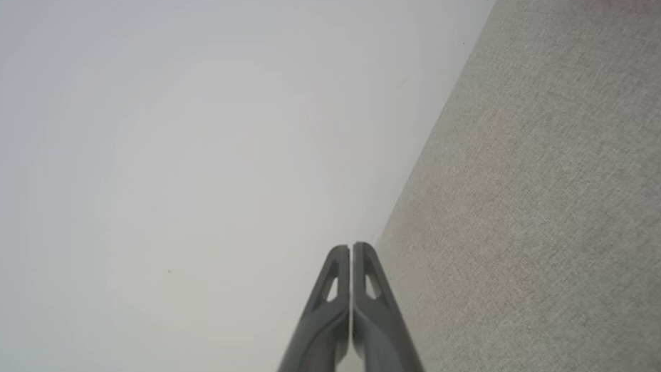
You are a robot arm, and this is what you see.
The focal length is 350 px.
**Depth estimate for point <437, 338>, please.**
Maybe 25.4 cm.

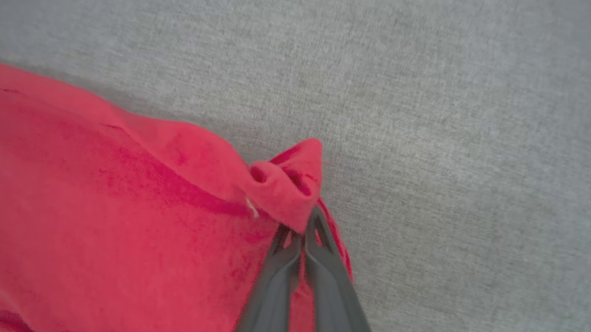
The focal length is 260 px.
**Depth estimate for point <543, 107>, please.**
Maybe 11.7 cm.

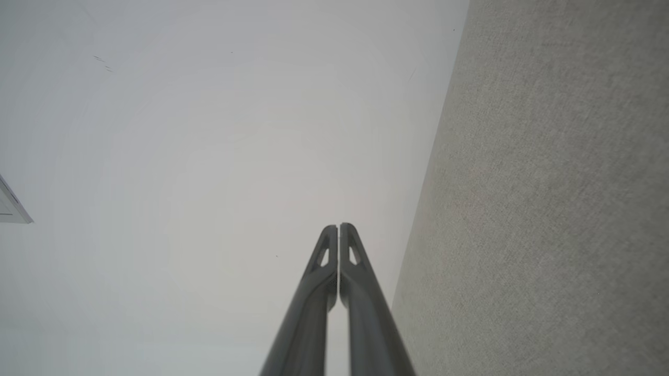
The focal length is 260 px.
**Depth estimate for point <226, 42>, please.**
Maybe 45.8 cm.

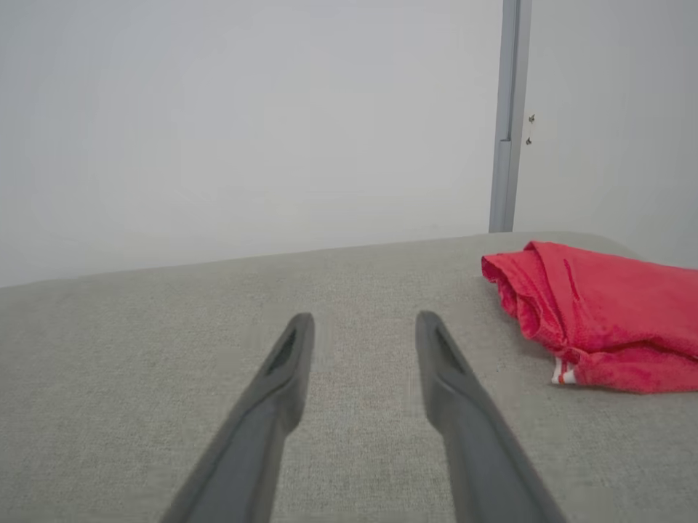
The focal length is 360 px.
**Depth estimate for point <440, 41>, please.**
Maybe 54.4 cm.

